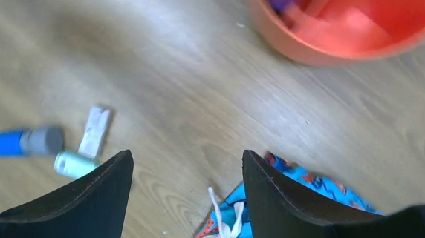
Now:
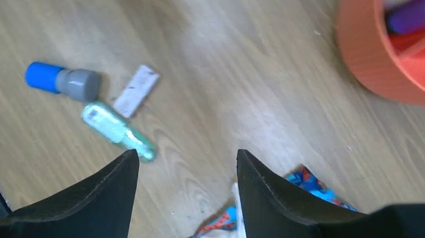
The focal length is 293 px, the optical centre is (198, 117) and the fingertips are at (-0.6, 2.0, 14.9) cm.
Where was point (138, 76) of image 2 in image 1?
[92, 117]
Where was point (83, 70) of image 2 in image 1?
[41, 127]
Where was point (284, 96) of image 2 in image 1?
[229, 92]
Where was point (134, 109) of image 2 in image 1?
[98, 147]
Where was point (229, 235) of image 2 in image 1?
out of view
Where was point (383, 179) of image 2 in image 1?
[351, 142]
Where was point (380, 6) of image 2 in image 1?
out of view
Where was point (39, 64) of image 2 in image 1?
[2, 135]
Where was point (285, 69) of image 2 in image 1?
[222, 67]
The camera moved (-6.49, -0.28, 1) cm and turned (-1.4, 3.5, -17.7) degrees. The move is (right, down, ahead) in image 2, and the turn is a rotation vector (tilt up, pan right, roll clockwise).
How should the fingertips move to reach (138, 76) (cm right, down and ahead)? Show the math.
In image 1: (92, 117)
Lens distortion: small
Without the rotation = (92, 117) rotated by (1.4, -3.5, 17.7) degrees = (78, 74)
Parallax in x = 78 − 138 = -60 px
Pixels from centre = 78 − 198 = -120 px
Depth = (focal length × move right − pixels from centre × move ahead) / parallax = (293 × (-6.49) − (-120) × 1) / (-60) = (-1901.57 − (-120)) / (-60) = -1781.57 / (-60) = 29.7 cm
Right of the camera = (x − centre x) × depth / focal length = (138 − 198) × 29.7 / 293 = -6.1 cm
Down from the camera = (y − centre y) × depth / focal length = (76 − 117) × 29.7 / 293 = -4.2 cm
Offset = (right, down, depth) − fingertips = (-6.1, -4.2, 29.7) − (-0.6, 2.0, 14.9) = (-5.5, -6.2, 14.8) cm
Between the fingers? no
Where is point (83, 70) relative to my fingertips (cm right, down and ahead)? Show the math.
In image 1: (41, 127)
Lens distortion: small
Without the rotation = (41, 127) rotated by (1.4, -3.5, 17.7) degrees = (23, 67)
Parallax in x = 23 − 83 = -60 px
Pixels from centre = 23 − 198 = -175 px
Depth = (focal length × move right − pixels from centre × move ahead) / parallax = (293 × (-6.49) − (-175) × 1) / (-60) = (-1901.57 − (-175)) / (-60) = -1726.57 / (-60) = 28.8 cm
Right of the camera = (x − centre x) × depth / focal length = (83 − 198) × 28.8 / 293 = -11.3 cm
Down from the camera = (y − centre y) × depth / focal length = (70 − 117) × 28.8 / 293 = -4.6 cm
Offset = (right, down, depth) − fingertips = (-11.3, -4.6, 28.8) − (-0.6, 2.0, 14.9) = (-10.7, -6.6, 13.9) cm
Between the fingers? no
